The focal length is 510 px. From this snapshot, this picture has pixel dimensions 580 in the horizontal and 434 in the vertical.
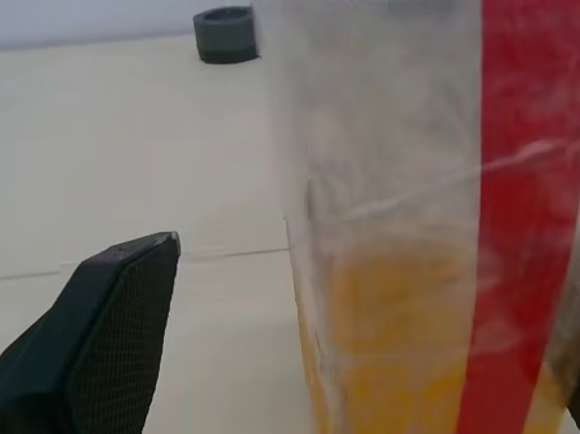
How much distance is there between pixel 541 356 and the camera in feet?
0.233

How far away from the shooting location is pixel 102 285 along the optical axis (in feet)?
0.237

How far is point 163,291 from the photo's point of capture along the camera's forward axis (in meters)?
0.093

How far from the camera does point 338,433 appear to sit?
0.077m

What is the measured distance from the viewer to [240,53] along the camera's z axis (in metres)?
0.434

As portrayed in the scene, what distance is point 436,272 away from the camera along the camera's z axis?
0.067m

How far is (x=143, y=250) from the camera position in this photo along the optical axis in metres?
0.085

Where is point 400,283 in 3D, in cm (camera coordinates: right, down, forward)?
(1.5, 0.9, 6.9)

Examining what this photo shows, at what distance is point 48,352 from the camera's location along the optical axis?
2.44 inches

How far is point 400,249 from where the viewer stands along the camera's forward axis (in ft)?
0.230

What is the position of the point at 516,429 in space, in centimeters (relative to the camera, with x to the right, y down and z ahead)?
(3.3, 3.1, 7.3)

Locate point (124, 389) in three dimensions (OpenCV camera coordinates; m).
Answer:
(-0.023, 0.024, 0.073)
